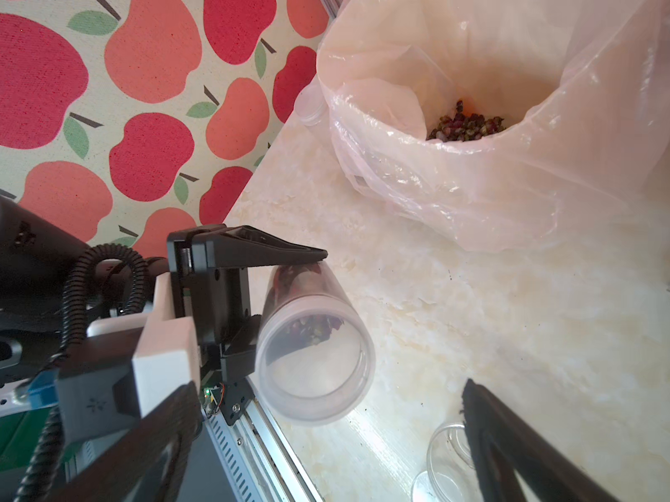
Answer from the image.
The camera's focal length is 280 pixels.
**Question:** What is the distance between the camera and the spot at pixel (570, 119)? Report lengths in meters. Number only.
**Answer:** 0.151

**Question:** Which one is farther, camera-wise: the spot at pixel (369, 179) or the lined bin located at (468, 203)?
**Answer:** spot at pixel (369, 179)

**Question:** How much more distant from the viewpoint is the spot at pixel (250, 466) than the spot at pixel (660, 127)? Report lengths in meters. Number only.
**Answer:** 0.325

